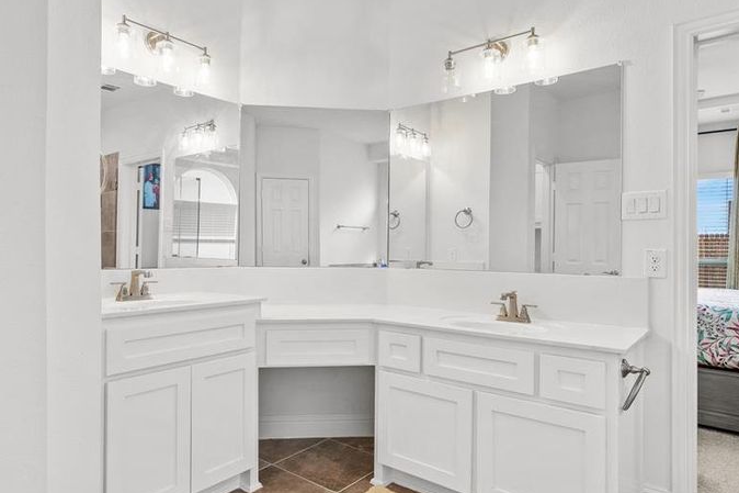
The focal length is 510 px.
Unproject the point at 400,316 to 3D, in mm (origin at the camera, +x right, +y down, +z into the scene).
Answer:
(146, 339, 2429)

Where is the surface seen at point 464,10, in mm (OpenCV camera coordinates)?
(509, -1276, 2826)

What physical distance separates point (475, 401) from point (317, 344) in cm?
79

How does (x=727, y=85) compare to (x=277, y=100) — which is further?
(x=727, y=85)

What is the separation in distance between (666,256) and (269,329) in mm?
1761

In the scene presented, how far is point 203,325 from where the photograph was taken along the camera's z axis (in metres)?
2.05

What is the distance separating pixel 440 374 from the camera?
214 cm

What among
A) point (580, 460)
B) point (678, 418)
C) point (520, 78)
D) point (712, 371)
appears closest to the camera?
point (580, 460)

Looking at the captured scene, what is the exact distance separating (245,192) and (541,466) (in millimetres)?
1993

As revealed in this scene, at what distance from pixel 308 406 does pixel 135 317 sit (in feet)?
4.76

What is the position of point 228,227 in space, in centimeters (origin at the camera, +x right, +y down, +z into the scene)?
(-79, -10, 279)

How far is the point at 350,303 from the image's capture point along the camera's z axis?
2978 millimetres

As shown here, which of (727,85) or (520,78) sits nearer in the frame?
(520,78)

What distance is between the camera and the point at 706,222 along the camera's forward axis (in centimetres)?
614

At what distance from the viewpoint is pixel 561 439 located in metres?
1.83

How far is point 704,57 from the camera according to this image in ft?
13.4

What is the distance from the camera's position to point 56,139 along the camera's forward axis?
56.4 inches

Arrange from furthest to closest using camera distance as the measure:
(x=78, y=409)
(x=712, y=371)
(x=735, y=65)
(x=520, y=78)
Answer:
1. (x=735, y=65)
2. (x=712, y=371)
3. (x=520, y=78)
4. (x=78, y=409)

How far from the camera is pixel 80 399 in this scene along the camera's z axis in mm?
1534

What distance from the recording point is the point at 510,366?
1964 millimetres

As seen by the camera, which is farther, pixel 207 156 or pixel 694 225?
pixel 207 156

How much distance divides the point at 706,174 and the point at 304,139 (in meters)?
5.29
